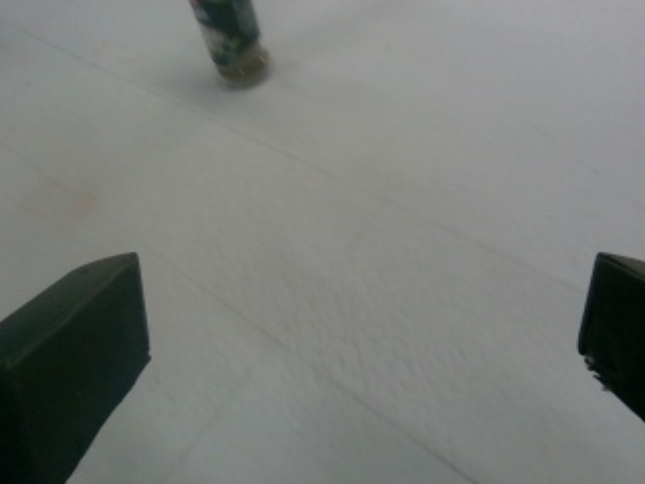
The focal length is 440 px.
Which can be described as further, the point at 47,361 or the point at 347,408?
the point at 347,408

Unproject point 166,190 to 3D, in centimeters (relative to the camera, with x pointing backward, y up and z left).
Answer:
(-25.8, 3.0, 9.2)

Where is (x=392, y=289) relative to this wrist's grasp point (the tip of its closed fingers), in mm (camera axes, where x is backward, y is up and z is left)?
(-91, -16, -24)

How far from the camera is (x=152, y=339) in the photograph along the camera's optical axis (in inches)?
8.12

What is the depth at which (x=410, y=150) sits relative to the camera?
24.9cm

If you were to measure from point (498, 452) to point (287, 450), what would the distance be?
0.263 ft

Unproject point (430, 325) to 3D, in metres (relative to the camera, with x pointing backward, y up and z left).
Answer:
(-0.192, -0.037, -0.047)

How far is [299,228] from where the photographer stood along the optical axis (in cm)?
23.0

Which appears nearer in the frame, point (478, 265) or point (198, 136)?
point (478, 265)

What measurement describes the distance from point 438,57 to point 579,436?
0.769 feet

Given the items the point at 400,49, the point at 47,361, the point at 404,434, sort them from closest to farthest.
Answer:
the point at 47,361, the point at 404,434, the point at 400,49

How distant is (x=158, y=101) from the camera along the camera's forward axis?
12.06 inches

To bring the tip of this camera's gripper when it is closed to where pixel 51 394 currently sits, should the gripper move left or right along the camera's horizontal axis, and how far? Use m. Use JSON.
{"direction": "left", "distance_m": 0.047}

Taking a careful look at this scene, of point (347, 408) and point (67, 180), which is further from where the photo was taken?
point (67, 180)

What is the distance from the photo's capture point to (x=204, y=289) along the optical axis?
0.218 metres

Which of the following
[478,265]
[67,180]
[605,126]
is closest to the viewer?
[478,265]

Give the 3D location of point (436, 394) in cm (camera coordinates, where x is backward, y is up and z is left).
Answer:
(-17.6, -6.1, -4.6)

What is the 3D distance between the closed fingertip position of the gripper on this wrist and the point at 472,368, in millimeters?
97

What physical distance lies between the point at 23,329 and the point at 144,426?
0.144 metres

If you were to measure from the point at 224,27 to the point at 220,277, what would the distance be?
153mm

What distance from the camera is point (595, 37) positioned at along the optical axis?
27.9 cm

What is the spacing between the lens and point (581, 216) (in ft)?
0.690

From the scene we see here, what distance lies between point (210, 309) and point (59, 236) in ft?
0.362

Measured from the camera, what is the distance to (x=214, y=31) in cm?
26.6

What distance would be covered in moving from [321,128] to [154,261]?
0.125 meters

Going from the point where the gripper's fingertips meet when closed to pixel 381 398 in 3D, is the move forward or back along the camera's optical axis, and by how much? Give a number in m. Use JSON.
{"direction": "forward", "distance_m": 0.066}

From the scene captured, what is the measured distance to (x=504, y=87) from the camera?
26.6 cm
